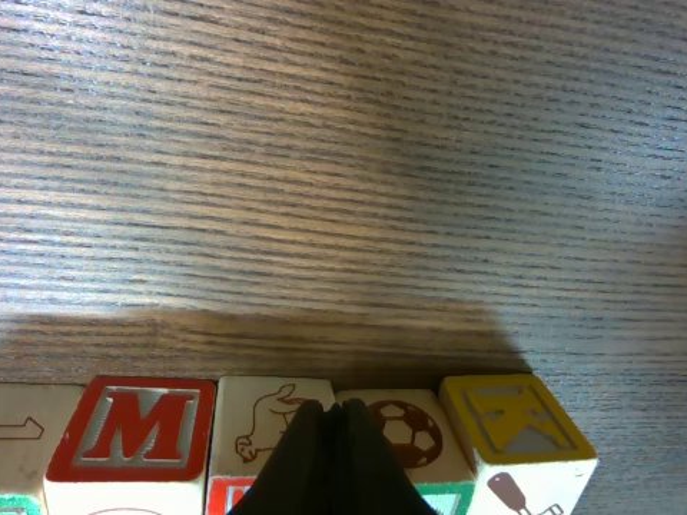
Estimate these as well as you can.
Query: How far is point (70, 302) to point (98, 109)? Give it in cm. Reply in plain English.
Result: The vector from point (70, 302) to point (98, 109) has a length of 4.4 centimeters.
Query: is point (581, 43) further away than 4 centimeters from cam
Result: yep
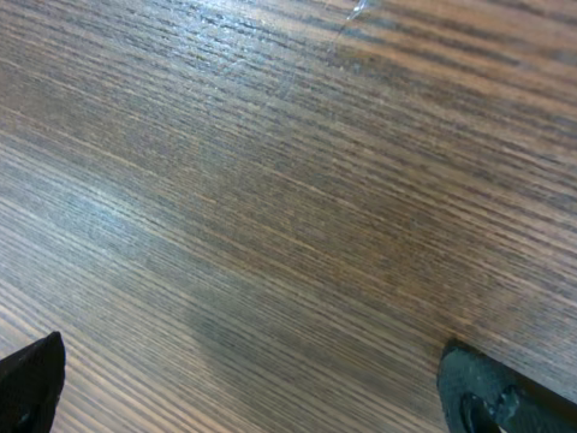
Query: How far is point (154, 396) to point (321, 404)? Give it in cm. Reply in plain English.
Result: The vector from point (154, 396) to point (321, 404) has a length of 6.4 centimeters.
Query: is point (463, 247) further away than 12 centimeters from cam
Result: nope
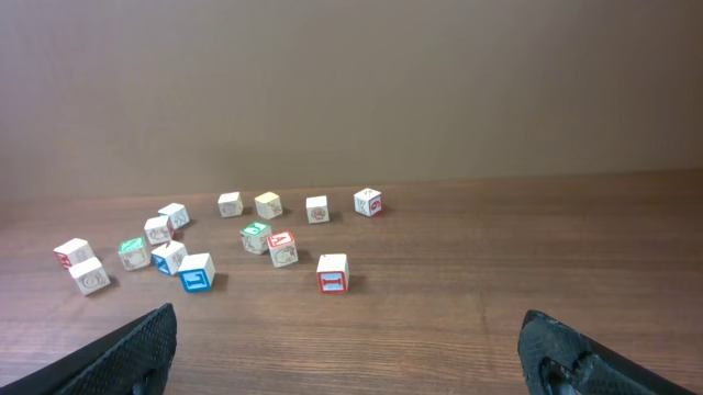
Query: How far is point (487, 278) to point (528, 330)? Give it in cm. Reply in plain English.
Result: The vector from point (487, 278) to point (528, 330) has a length of 31.1 centimeters.
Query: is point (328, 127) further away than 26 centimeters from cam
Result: yep
